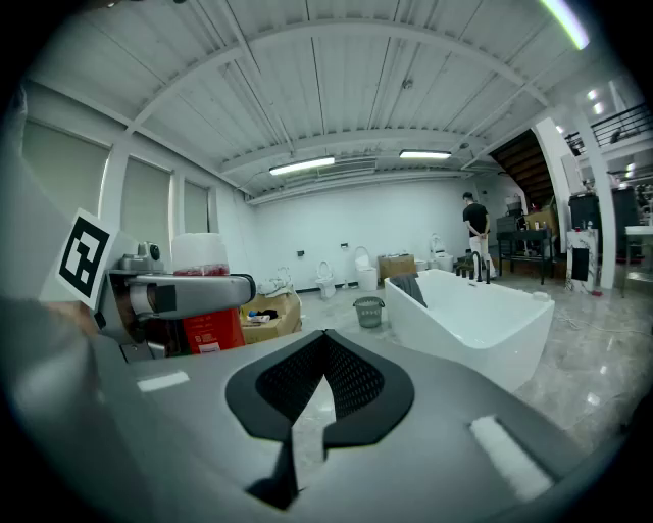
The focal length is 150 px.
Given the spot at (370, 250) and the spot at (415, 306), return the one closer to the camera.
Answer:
That would be the spot at (415, 306).
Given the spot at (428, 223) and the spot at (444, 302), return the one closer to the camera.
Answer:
That would be the spot at (444, 302).
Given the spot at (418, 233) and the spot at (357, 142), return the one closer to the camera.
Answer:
That would be the spot at (357, 142).
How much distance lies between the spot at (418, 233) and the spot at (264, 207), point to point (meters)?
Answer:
Roughly 4.08m in a straight line.
